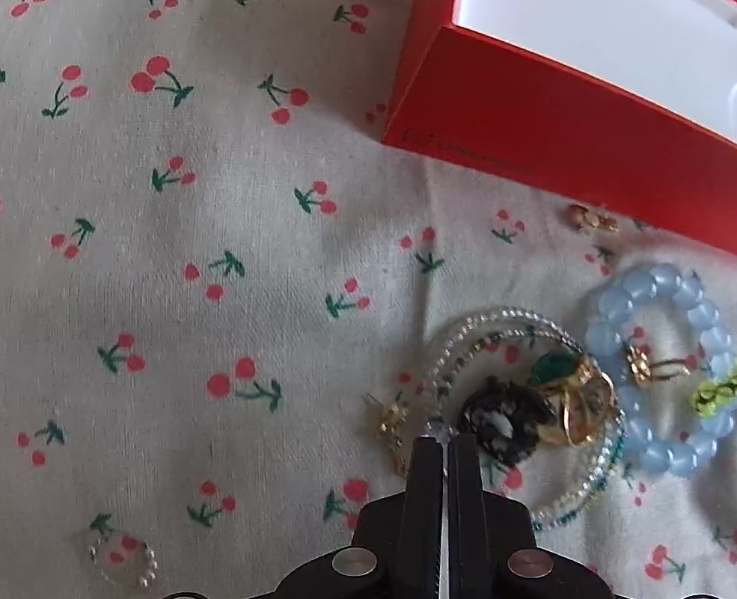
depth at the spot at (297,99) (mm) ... 154
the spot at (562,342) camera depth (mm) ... 161
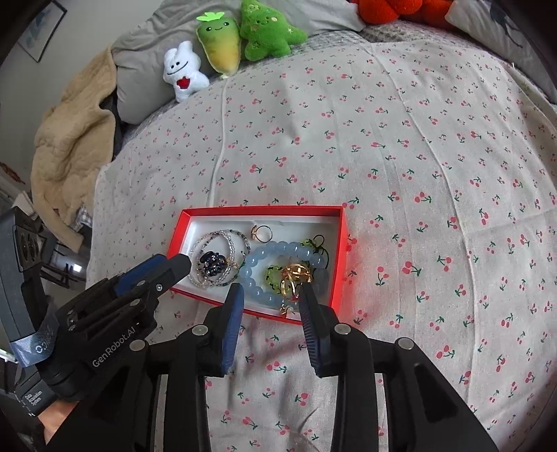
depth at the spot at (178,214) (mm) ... 316
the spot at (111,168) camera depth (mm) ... 536
